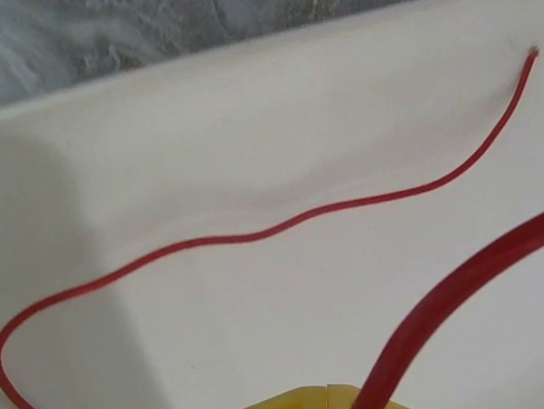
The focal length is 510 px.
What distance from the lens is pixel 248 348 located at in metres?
0.21

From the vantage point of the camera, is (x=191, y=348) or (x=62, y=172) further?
(x=191, y=348)

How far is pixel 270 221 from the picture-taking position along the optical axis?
0.20 meters

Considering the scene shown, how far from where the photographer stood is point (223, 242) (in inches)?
7.85

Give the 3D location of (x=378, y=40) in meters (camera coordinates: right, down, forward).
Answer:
(0.042, -0.064, 0.197)

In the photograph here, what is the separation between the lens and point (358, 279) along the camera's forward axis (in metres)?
0.22

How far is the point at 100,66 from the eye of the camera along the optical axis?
17.7 centimetres

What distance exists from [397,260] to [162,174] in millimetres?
110

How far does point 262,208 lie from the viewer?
0.20 meters

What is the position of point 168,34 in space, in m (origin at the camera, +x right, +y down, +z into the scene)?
(-0.036, -0.059, 0.182)

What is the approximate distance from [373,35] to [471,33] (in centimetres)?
4.8

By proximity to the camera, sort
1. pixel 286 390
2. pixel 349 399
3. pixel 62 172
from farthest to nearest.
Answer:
pixel 286 390 > pixel 62 172 > pixel 349 399

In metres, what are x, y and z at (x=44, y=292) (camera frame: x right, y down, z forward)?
(-0.078, 0.031, 0.181)

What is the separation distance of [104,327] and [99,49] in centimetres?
9.8

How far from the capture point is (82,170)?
0.17 m

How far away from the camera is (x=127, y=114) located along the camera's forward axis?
0.18 metres

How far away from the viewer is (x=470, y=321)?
0.25 metres

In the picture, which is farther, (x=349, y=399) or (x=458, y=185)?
(x=458, y=185)

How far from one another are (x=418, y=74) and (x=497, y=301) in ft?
0.41

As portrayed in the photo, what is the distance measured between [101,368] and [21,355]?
2.8 centimetres

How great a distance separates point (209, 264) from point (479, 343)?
0.488 feet

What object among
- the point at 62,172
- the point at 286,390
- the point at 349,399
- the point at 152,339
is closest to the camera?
the point at 349,399

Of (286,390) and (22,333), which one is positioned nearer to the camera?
(22,333)
